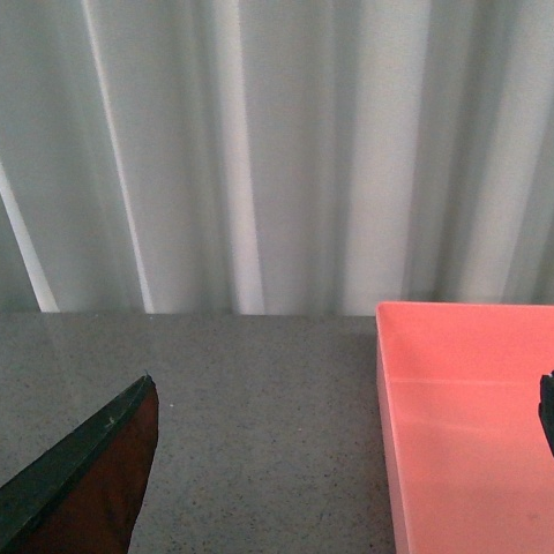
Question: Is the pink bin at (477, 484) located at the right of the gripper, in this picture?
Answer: yes

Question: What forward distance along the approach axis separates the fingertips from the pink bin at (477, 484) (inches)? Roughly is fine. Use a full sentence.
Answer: The fingertips would draw level with the pink bin at (477, 484) after a forward move of 8in.

